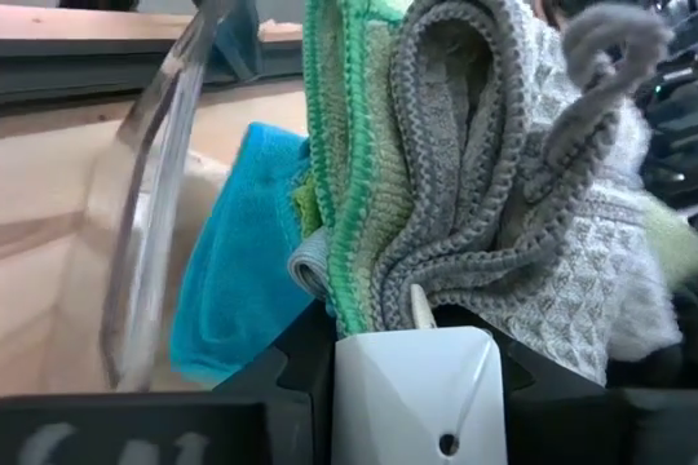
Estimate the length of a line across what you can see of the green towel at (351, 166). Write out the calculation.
Physical span ~ 2.1 cm
Edges: (312, 167), (405, 166)
Apparent span = sqrt((405 - 312)**2 + (167 - 166)**2) = 93 px
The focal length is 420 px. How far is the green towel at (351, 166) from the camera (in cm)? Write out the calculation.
Distance = focal length * physical span / apparent span = 420 * 2.1 / 93 = 9.5 cm
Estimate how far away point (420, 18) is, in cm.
9.1
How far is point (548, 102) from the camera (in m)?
0.10
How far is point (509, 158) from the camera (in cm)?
9.1
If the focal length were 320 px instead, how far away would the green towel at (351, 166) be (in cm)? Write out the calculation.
Distance = focal length * physical span / apparent span = 320 * 2.1 / 93 = 7.2 cm
